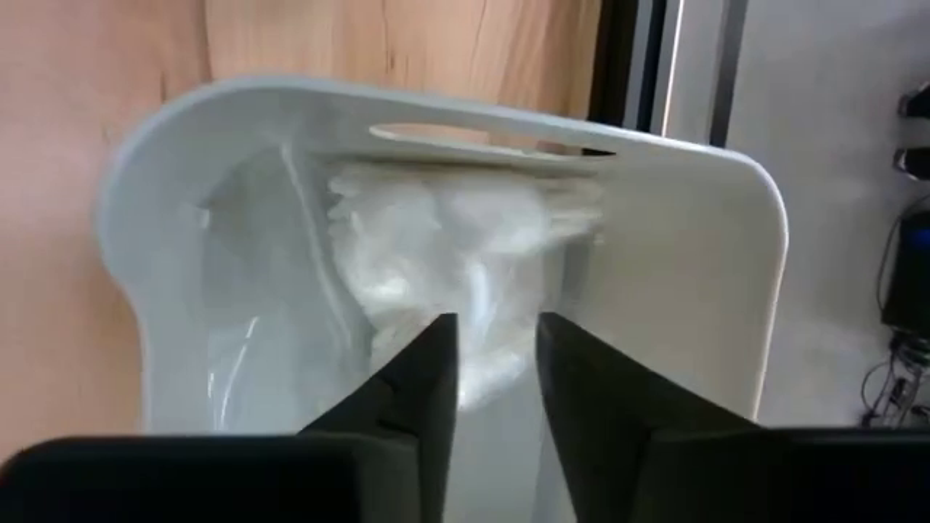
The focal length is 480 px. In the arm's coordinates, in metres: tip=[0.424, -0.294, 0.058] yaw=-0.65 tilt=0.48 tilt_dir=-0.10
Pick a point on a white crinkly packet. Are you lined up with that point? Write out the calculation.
White crinkly packet: pixel (435, 249)
Where the gripper would land: (465, 317)
Gap right in the picture ~ -0.009 m
Gap up in the picture ~ 0.018 m
Picture right, in the arm's axes = (cos(yaw), sin(yaw)) = (cos(-0.65), sin(-0.65)) = (0.796, -0.605)
Picture up, in the arm's axes = (-sin(yaw), cos(yaw)) = (0.605, 0.796)
Move = gap right * picture right + gap up * picture up = -0.009 * (0.796, -0.605) + 0.018 * (0.605, 0.796) = (0.004, 0.020) m
New position = tip + move = (0.424, -0.294) + (0.004, 0.020) = (0.428, -0.274) m
Length of the move = sqrt(0.004**2 + 0.020**2) = 0.02040 m
Lined up (within 0.02 m)? 0.02040 >= 0.02, so no
